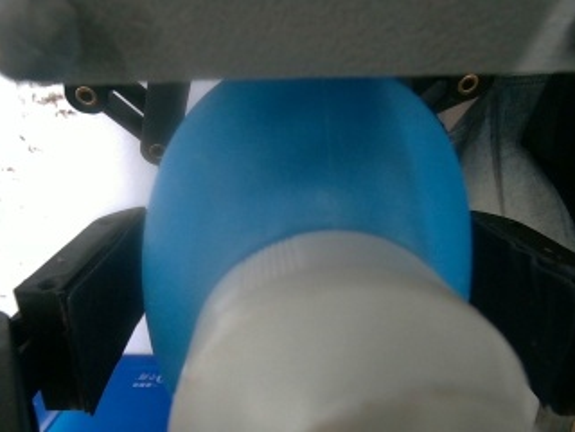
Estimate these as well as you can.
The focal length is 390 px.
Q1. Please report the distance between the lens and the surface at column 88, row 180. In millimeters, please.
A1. Roughly 272 mm

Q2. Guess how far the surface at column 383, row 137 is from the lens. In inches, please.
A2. Roughly 3.2 in

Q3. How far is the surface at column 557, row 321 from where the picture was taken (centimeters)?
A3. Roughly 7.1 cm

